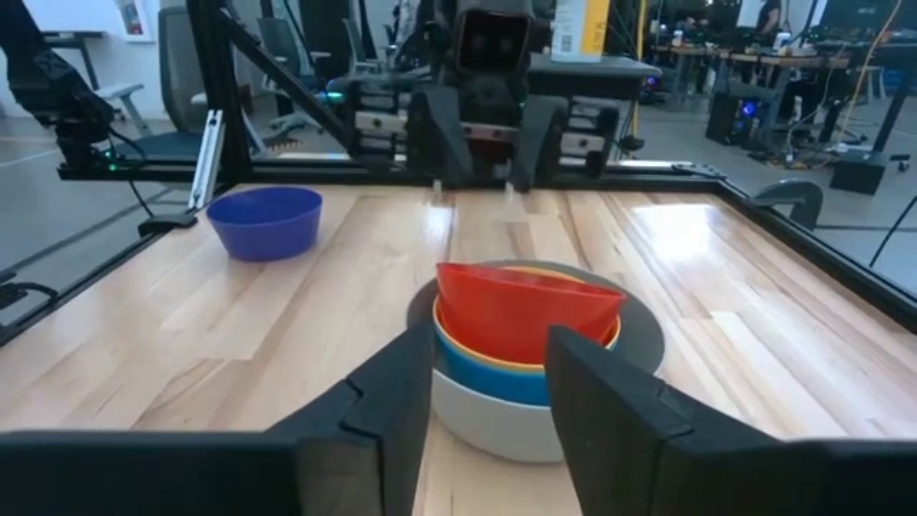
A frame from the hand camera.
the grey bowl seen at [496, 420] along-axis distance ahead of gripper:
102 mm.
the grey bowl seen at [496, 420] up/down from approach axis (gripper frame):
Down by 108 mm.
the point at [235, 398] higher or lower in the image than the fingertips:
Lower.
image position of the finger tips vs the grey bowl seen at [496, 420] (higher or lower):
Higher.
